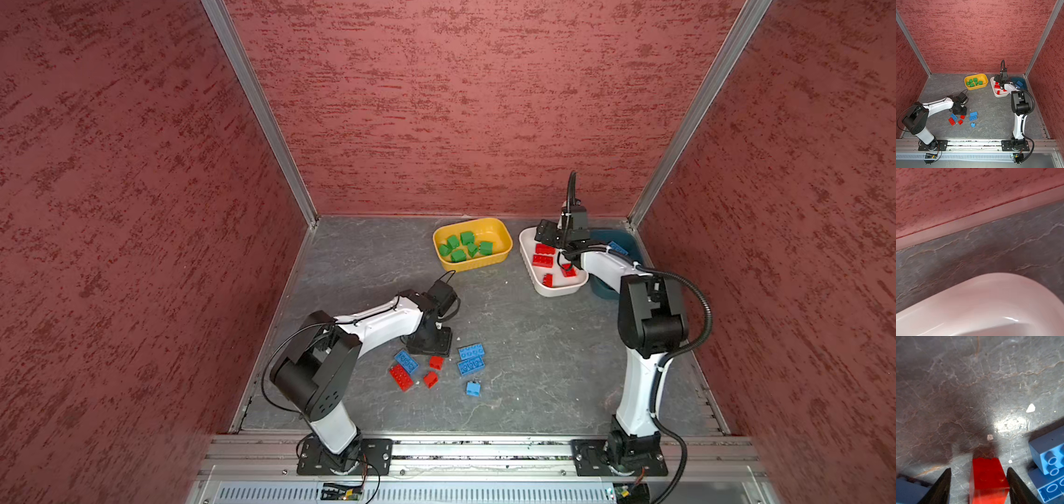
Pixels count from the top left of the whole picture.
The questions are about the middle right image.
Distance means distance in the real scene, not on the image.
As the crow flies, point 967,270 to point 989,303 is 6.9 centimeters.
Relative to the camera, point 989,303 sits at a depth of 17.8 centimeters.
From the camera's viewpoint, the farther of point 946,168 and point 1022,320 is point 946,168.
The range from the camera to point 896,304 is 23.1 centimeters.
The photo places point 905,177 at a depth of 22.4 centimeters.
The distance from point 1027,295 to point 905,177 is 16.7 centimeters.
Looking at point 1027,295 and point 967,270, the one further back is point 967,270.
